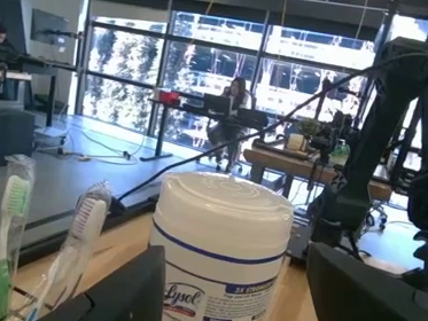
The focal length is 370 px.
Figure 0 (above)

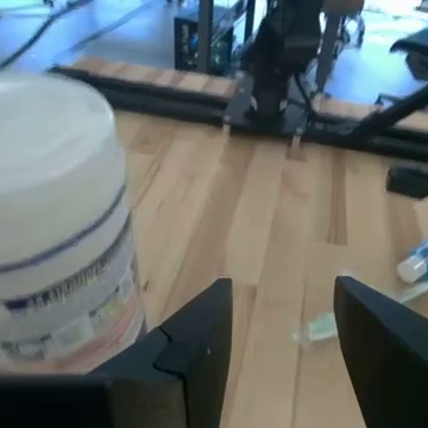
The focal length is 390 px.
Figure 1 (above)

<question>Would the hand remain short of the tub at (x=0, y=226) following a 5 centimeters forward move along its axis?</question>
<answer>no</answer>
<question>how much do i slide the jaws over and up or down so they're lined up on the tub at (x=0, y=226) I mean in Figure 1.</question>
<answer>9.7 centimeters to the left / 0.8 centimeters up</answer>
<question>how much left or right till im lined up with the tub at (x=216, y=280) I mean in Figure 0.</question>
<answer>0.4 centimeters to the left</answer>
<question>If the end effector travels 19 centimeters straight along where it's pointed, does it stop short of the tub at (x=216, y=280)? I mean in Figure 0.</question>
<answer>no</answer>
